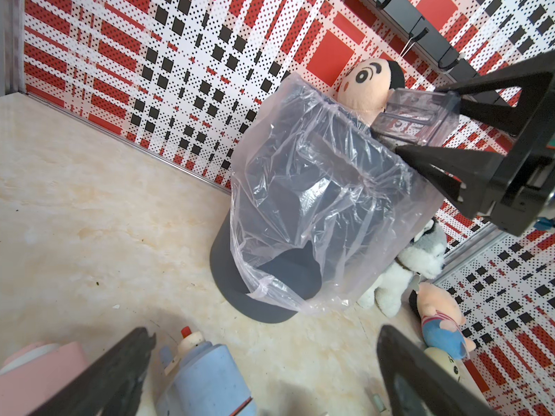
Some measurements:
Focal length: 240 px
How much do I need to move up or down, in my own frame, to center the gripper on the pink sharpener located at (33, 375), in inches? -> down by 2.9 inches
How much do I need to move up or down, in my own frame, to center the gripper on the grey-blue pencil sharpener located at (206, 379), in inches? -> down by 4.8 inches
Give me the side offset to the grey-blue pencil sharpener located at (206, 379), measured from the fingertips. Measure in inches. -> left by 1.9 inches
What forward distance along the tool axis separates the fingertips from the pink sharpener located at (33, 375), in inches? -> 1.1 inches
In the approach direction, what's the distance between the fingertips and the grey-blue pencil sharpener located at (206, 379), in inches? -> 2.1 inches
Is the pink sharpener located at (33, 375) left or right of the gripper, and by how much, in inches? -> left by 5.9 inches
